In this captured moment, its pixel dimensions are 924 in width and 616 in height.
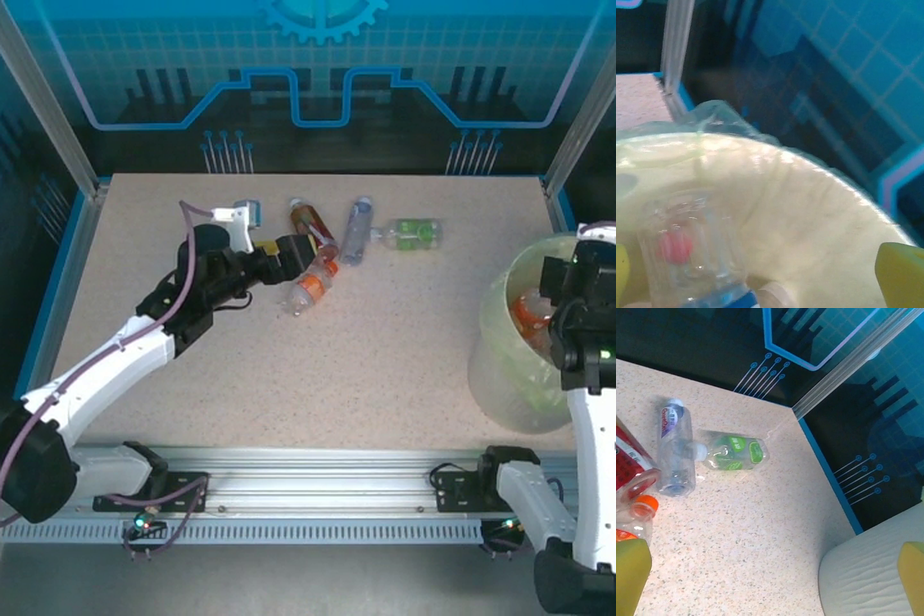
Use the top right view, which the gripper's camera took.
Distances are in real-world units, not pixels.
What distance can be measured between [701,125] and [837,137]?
0.621ft

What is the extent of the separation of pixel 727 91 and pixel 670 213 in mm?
328

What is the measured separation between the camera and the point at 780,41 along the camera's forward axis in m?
0.353

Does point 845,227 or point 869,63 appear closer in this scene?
point 845,227

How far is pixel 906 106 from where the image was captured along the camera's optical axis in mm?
246

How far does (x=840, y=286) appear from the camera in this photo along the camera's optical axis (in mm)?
215

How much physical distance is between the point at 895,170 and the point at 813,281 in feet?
0.424

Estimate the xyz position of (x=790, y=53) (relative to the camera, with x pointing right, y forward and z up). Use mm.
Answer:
(26, 343, 127)

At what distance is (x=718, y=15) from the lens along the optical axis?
0.459 meters

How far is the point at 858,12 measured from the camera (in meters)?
0.263

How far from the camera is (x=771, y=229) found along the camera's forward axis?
0.226m

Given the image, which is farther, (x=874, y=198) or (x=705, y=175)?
(x=874, y=198)

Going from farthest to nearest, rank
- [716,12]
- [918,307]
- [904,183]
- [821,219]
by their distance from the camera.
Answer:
[716,12] > [904,183] > [821,219] > [918,307]

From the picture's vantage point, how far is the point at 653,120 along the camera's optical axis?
528 millimetres

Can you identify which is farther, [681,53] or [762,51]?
[681,53]

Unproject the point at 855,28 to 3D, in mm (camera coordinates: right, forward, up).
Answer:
(82, 269, 123)

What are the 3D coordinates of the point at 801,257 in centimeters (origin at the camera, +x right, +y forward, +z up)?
(2.6, 23.1, -8.8)

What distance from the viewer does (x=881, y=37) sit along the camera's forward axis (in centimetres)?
25.1

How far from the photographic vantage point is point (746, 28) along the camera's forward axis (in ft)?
1.328

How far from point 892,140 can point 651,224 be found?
0.738 ft

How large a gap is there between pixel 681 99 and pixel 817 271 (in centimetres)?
51.4

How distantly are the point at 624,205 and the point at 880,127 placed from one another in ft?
0.767

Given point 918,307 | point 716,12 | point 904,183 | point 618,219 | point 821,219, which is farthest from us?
point 716,12
